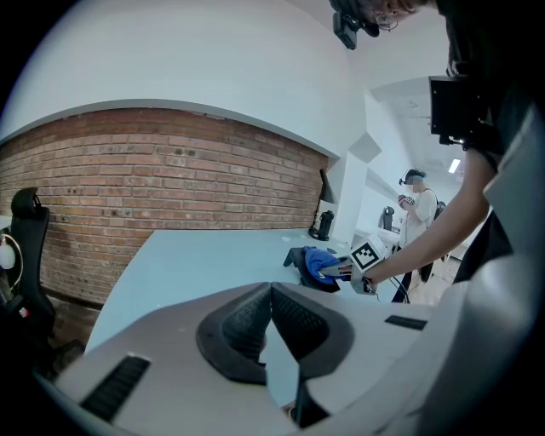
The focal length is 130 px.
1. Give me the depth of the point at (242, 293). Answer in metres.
About 0.085 m
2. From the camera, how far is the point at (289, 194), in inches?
About 38.2 in
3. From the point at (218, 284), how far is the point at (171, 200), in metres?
About 0.561 m
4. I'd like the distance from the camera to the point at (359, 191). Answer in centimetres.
About 109.7 cm
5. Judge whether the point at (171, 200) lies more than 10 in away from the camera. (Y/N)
Y
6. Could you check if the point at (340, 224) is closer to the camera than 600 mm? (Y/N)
N
